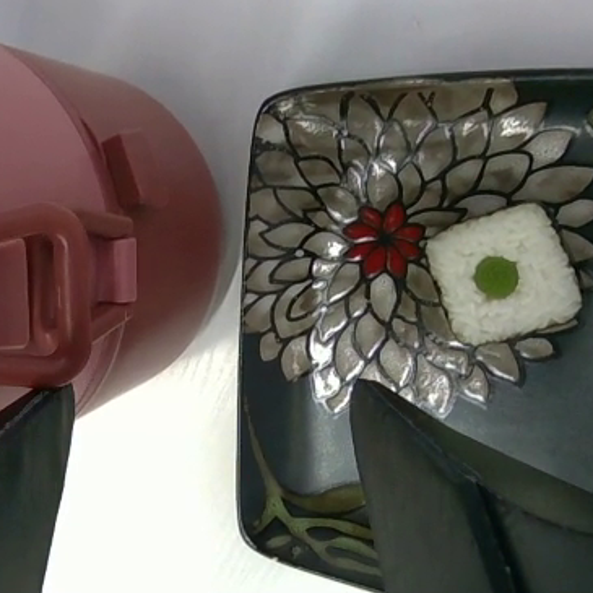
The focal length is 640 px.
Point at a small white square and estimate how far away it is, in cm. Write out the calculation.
Position in the image: (515, 233)
Edge pixels: (486, 216), (521, 333)
Size in the image = sqrt((521 - 486)**2 + (333 - 216)**2) = 122 px
Actual size ~ 3.9 cm
Distance from the camera = focal length * actual size / size in the image = 640 * 3.9 / 122 = 20.5 cm
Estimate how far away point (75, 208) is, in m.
0.168
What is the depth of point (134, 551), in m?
0.331
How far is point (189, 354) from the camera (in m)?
0.294
